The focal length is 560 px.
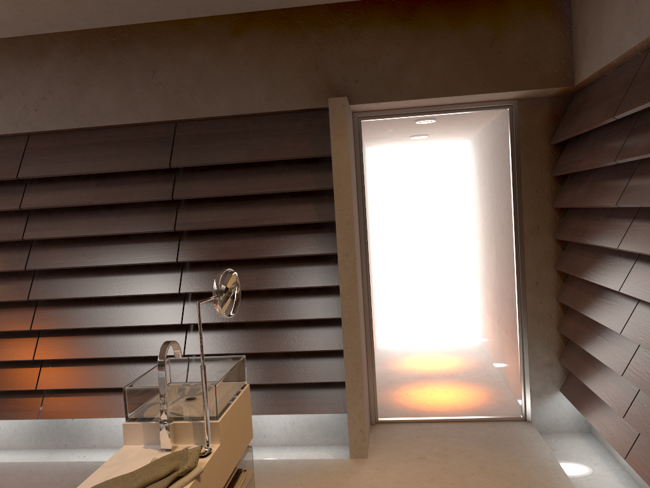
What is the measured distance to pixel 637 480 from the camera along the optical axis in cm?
282

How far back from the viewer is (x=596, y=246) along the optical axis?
9.04 feet

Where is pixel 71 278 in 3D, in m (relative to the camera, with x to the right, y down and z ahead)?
(-1.59, 0.22, 3.53)

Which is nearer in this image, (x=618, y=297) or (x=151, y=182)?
(x=618, y=297)

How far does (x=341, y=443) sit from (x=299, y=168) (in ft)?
5.66

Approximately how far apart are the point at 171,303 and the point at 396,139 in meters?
1.74

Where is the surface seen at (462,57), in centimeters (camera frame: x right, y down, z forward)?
(78, -106, 320)

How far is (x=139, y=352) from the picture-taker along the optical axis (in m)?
3.46

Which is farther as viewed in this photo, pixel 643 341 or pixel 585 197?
pixel 585 197

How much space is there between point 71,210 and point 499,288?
2.73 m

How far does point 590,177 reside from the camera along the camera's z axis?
9.76 feet

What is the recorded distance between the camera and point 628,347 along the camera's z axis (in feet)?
8.40

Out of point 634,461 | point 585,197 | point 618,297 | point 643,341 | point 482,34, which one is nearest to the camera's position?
point 643,341

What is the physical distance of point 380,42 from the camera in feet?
10.7

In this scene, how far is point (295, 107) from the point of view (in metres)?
3.33

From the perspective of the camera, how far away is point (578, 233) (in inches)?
119

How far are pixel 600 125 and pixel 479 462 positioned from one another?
5.98 feet

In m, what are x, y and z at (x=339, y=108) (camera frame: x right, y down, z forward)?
(0.08, -0.73, 3.05)

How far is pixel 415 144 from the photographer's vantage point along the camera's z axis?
3534mm

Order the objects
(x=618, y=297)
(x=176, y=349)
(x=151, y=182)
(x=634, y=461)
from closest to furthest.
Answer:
(x=176, y=349), (x=634, y=461), (x=618, y=297), (x=151, y=182)

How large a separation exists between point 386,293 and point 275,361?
2.70 feet

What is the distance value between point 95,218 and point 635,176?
9.68 ft

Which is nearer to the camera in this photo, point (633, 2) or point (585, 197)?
point (633, 2)
